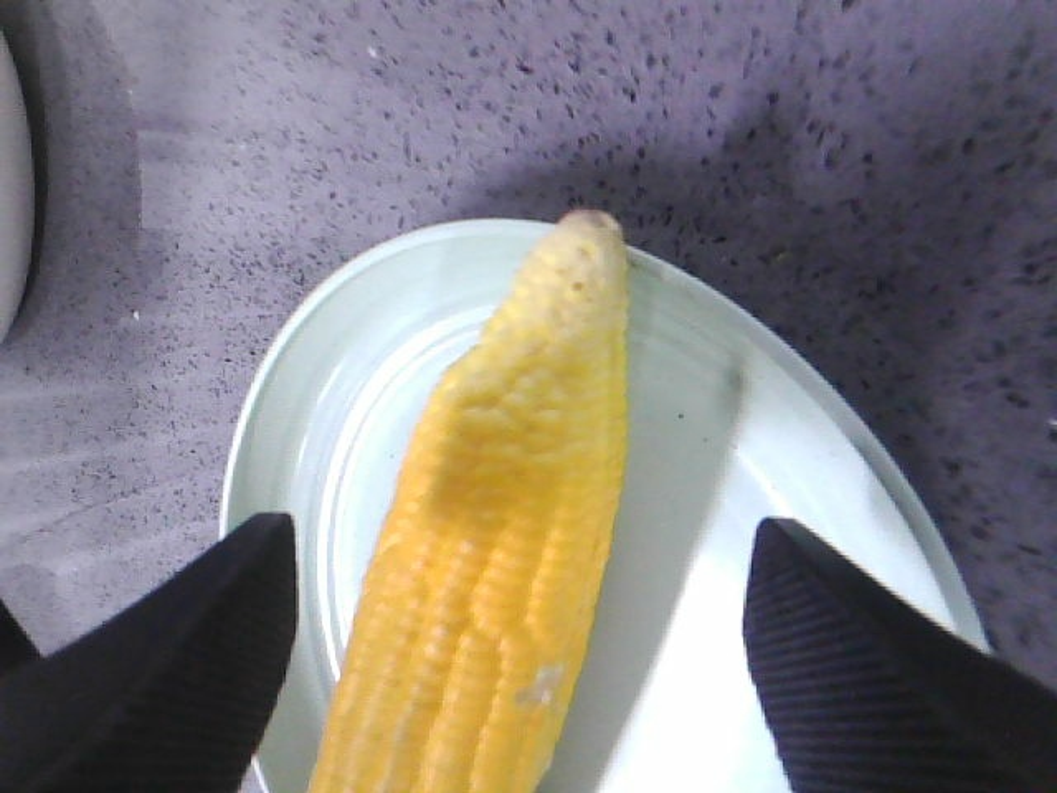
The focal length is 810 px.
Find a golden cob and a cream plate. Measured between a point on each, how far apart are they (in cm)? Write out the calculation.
Golden cob: at (474, 612), depth ≈ 13.9 cm
Cream plate: at (744, 436), depth ≈ 15.1 cm
Offset across the image ≈ 5.7 cm
Depth offset = 15.1 − 13.9 = 1.2 cm
Straight-line distance = √(offset across the image² + depth offset²) = √(5.7² + 1.2²) = 5.8 cm
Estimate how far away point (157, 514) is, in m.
0.313
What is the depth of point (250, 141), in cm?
25.6
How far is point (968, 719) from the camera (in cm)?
7.0
